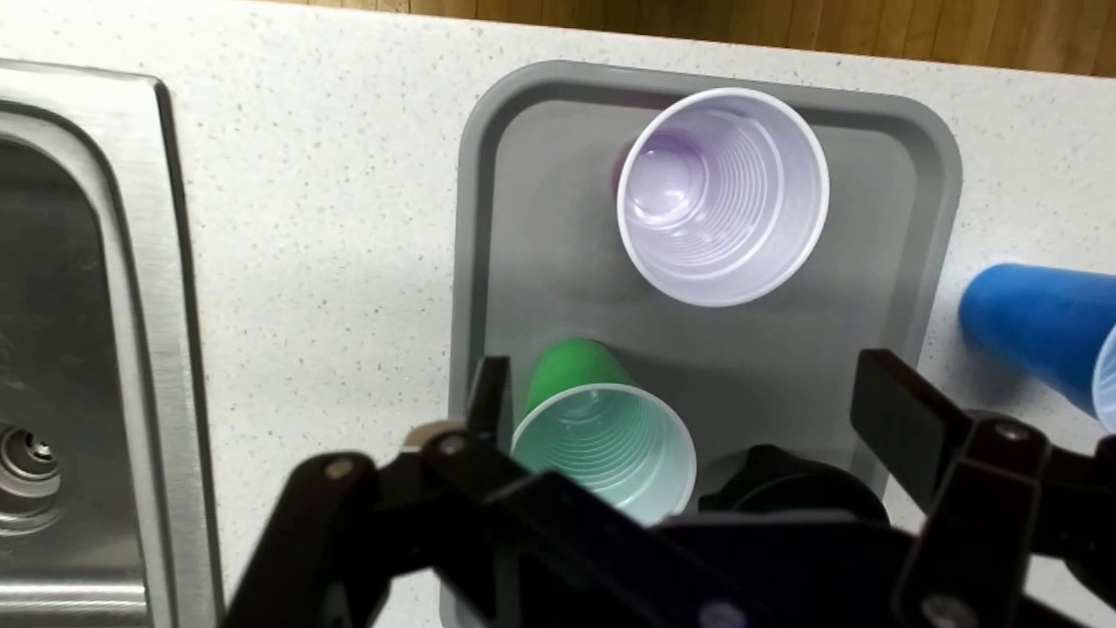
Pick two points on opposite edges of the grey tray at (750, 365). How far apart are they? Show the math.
Actual size ≈ 30.3 cm
Edges: (455, 266), (928, 315)
Apparent size = √((928 − 455)² + (315 − 266)²) = 476 px
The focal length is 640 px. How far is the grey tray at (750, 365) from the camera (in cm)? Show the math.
Depth = focal length × actual size / apparent size = 640 × 30.3 / 476 = 40.7 cm
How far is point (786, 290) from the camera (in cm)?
41.3
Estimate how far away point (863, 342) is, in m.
0.43
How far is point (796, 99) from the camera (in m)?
0.37
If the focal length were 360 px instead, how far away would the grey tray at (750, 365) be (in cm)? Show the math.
Depth = focal length × actual size / apparent size = 360 × 30.3 / 476 = 22.9 cm
